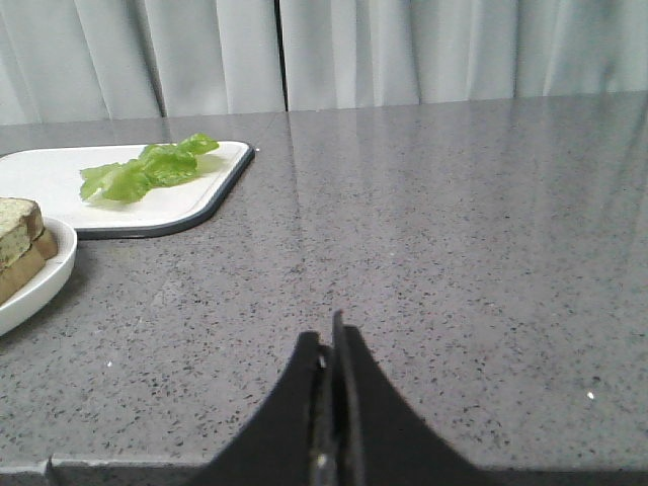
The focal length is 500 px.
### If the camera pans right, will the lettuce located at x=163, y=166 drift toward the middle of the frame?
[a] yes
[b] no
b

### If the camera pans left, does the lettuce leave the frame earlier or later than whatever is at the centre right now?
[a] earlier
[b] later
b

